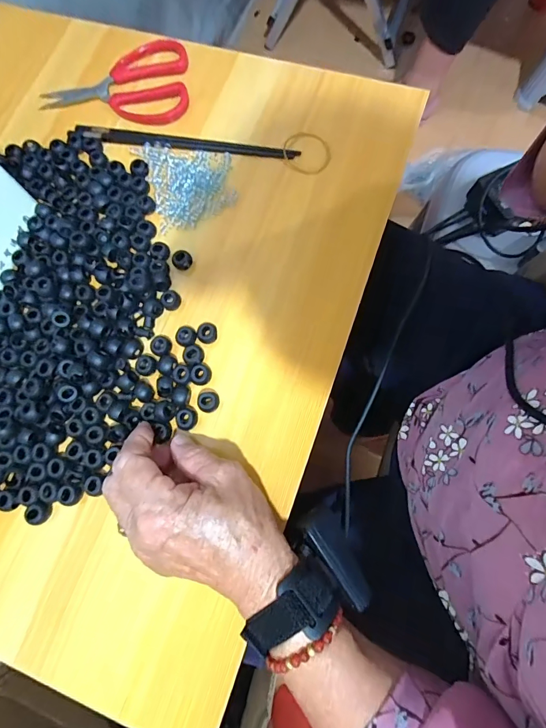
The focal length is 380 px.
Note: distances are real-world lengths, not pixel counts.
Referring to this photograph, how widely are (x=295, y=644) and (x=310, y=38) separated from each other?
1526 mm

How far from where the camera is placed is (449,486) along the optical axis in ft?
0.961

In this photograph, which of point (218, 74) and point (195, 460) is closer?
point (195, 460)

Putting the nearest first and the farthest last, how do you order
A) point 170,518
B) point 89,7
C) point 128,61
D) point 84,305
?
point 170,518
point 84,305
point 128,61
point 89,7

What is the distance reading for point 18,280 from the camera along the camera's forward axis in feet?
1.132

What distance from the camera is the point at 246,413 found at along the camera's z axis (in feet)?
1.029

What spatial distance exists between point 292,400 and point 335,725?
7.88 inches

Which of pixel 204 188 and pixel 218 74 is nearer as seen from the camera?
pixel 204 188

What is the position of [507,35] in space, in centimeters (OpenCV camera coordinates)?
(74.3, -104.1, 119.1)

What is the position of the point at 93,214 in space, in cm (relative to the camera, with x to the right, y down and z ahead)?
(-17.2, -14.3, 36.0)

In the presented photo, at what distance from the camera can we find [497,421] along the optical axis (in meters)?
0.266

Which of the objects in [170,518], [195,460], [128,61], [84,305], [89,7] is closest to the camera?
[170,518]

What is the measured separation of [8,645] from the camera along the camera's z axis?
0.926 feet

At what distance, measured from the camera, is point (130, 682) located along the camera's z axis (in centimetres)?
27.5

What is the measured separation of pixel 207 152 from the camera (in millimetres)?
377

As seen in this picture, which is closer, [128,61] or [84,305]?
[84,305]

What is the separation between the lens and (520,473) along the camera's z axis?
0.765 ft

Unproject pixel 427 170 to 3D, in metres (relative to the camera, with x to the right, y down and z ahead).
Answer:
(0.340, -0.425, 0.825)

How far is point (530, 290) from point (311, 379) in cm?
25.9

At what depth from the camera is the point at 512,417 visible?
9.98 inches

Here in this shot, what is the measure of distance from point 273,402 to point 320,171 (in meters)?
0.233

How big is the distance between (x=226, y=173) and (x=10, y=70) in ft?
1.030

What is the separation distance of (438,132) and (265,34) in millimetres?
626
